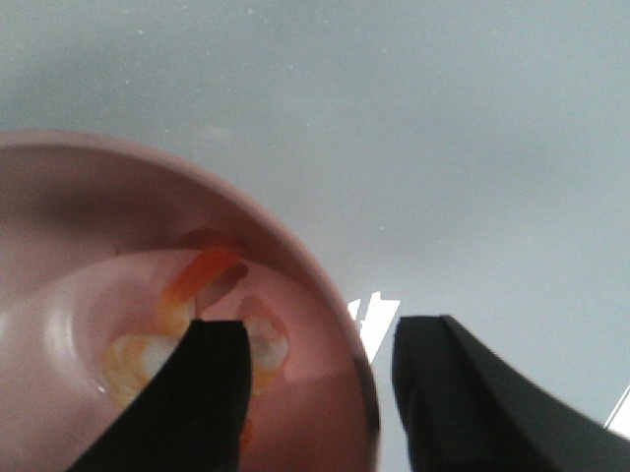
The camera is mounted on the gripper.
**Are the camera and the spot at x=428, y=371 separated by more than 5.6 centimetres? True or false?**
true

**Quick one: depth of the spot at x=119, y=272 in centimetres? A rough figure will do. Say it as you would aloud.**
fifteen centimetres

**The spot at x=409, y=45 — depth in centimetres? A rough figure will do. Say it as you would aloud.**
fifteen centimetres

**Can you tell how far the spot at x=305, y=179 is from the camera in centimetres? A rough figure will do. Say it as you would aloud.**
sixteen centimetres

**Give the depth of the spot at x=409, y=129 relative to the camera. [centimetres] A rough figure will do. Say it as you would aloud.**
fifteen centimetres

**Checking: how far is the spot at x=552, y=363 from my camera right now in centimetres? A rough figure will do. Say it as you would aloud.**
seventeen centimetres

